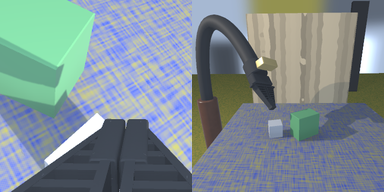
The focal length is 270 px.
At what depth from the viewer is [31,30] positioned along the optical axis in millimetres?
156

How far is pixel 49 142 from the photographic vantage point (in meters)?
0.205

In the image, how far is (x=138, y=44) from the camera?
0.254 metres

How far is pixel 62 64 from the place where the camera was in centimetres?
15.5

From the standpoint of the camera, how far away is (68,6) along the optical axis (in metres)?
0.168

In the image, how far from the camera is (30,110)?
213 mm

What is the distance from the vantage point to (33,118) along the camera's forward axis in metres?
0.211
